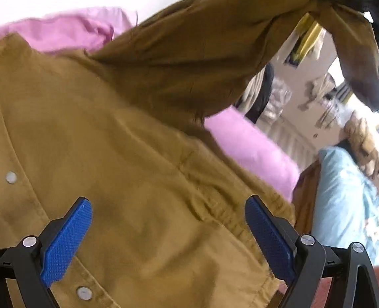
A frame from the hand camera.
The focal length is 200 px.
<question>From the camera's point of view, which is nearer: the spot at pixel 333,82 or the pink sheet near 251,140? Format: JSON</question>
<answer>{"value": "pink sheet near 251,140"}</answer>
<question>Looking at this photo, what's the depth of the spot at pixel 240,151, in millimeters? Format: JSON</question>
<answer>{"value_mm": 329}</answer>
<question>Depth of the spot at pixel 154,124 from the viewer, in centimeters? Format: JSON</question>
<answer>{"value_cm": 22.3}</answer>
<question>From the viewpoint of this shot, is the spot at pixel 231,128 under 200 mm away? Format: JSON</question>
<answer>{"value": false}</answer>
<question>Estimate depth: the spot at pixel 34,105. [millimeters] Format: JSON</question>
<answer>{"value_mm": 179}</answer>
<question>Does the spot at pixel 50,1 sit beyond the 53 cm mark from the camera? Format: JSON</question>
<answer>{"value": false}</answer>
